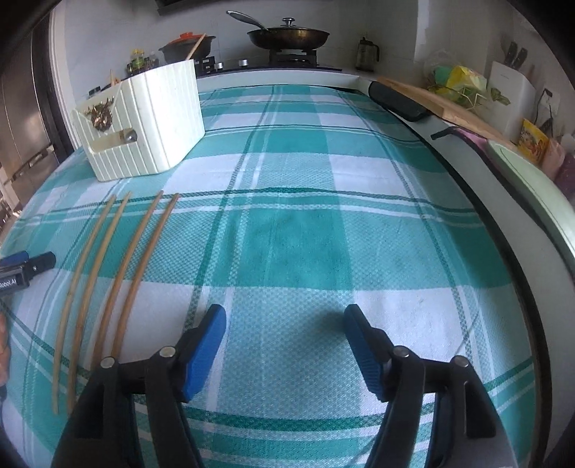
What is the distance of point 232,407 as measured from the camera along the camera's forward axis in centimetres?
8.8

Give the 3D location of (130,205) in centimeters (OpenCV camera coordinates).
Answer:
(-16.1, -4.6, 19.0)

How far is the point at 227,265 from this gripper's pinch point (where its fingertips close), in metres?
0.048

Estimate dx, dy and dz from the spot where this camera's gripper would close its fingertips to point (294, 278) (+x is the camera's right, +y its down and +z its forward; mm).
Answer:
(6, -18, 7)

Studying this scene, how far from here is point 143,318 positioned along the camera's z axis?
11.7cm

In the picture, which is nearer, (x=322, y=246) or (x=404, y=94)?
(x=322, y=246)

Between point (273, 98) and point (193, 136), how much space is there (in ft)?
0.906

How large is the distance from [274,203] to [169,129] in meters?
0.156

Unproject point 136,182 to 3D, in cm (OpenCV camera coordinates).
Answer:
(-17.8, -8.0, 21.7)

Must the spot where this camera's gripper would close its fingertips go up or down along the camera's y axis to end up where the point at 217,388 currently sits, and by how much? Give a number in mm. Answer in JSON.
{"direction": "down", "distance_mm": 36}

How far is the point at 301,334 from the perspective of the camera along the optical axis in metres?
0.114

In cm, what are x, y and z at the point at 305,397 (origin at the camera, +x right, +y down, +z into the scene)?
(1.1, 7.4, 9.2)

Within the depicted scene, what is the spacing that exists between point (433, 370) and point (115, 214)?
0.278 metres

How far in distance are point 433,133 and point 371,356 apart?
0.326 metres

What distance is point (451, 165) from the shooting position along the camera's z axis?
219mm

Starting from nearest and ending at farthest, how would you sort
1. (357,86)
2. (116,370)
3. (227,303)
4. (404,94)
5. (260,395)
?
(116,370)
(260,395)
(227,303)
(404,94)
(357,86)

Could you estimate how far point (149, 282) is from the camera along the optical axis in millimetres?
133

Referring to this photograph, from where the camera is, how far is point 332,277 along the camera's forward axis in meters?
0.136

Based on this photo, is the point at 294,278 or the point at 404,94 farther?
the point at 404,94

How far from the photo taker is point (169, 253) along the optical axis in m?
0.150

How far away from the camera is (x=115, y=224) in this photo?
17.0 cm

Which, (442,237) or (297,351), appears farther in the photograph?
(442,237)

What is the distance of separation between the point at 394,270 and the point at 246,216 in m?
0.118

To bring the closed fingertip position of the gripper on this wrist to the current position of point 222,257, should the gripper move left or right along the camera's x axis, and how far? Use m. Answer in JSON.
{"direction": "left", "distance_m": 0.043}

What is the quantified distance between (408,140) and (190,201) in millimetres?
333

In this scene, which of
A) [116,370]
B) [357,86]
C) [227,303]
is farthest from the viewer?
[357,86]

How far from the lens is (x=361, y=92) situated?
0.503m
